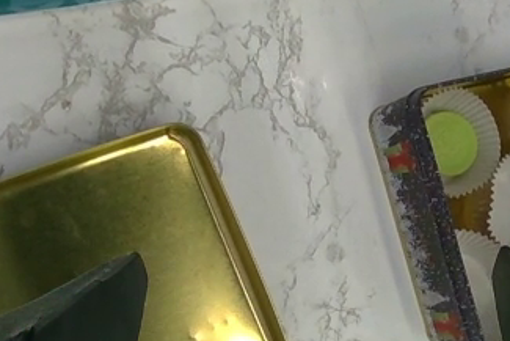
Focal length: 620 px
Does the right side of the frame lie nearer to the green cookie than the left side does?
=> Yes
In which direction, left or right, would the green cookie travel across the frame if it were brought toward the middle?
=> Left
